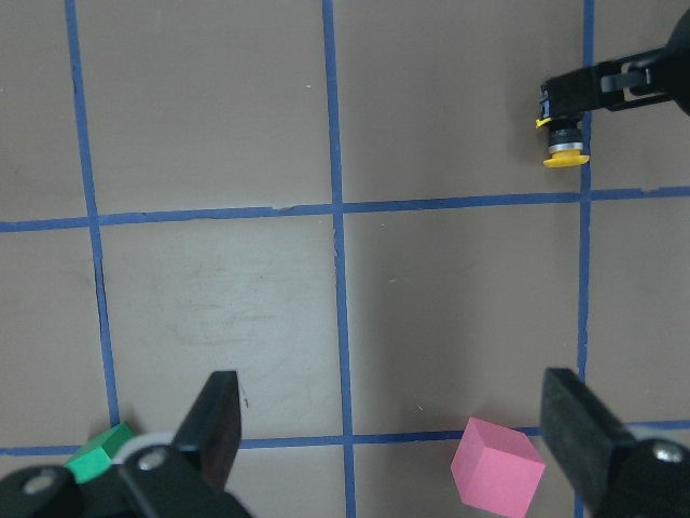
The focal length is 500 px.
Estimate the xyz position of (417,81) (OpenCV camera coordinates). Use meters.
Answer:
(0.060, -0.163, 0.469)

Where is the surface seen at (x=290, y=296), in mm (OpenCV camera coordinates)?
(-62, 38, 496)

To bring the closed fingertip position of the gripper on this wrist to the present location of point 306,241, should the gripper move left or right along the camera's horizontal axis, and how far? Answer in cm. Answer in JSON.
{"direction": "left", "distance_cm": 5.7}

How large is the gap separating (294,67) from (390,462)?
0.40 meters

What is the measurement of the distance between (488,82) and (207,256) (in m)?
0.31

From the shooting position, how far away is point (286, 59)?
1.531ft

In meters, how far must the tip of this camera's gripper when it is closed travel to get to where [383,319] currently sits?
0.34

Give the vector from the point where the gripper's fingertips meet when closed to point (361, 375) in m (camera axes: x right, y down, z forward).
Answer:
(-0.003, 0.080, 0.347)

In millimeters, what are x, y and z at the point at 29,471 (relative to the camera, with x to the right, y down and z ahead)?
(-61, 40, 95)

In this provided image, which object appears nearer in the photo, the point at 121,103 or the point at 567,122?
the point at 567,122

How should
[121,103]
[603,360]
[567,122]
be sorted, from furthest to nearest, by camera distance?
[603,360]
[121,103]
[567,122]

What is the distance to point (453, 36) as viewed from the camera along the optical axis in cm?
46.3

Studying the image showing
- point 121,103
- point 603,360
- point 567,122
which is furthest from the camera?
point 603,360

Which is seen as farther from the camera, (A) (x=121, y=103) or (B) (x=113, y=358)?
(B) (x=113, y=358)

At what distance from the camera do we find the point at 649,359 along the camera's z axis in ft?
1.65

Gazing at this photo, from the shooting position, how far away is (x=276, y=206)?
485 mm

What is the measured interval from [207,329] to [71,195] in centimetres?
18.2

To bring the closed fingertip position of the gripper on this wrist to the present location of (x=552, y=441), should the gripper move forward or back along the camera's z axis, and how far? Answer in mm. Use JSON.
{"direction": "back", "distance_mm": 23}

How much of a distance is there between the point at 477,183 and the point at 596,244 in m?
0.13

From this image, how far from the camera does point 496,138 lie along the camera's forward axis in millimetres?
476

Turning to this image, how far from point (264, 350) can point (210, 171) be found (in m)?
0.18

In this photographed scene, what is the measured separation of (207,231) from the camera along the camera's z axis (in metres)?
0.49

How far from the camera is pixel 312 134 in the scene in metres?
0.47

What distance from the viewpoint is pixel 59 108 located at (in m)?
0.47

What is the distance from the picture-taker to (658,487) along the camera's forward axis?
8.8cm

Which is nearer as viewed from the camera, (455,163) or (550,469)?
(455,163)

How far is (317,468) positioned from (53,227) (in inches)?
14.01
